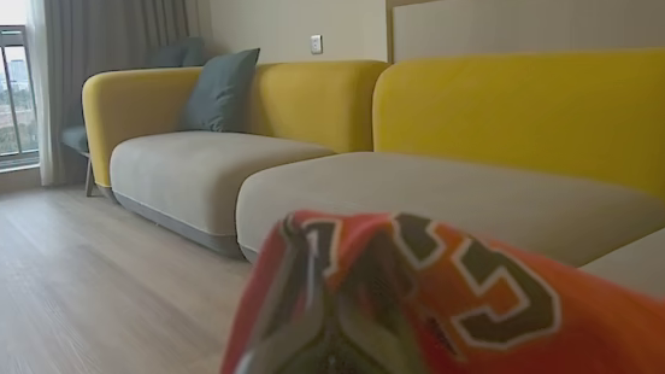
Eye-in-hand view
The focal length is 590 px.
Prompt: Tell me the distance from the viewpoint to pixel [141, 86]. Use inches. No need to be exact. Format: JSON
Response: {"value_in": 115}

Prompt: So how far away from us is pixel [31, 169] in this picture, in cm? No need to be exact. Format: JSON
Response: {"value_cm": 356}

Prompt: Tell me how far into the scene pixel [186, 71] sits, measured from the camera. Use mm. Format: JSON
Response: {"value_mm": 3035}

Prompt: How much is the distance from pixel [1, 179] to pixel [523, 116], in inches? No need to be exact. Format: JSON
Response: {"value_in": 121}

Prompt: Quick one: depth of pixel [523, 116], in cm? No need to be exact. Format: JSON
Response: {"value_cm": 165}

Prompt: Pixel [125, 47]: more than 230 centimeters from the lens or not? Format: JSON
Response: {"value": true}

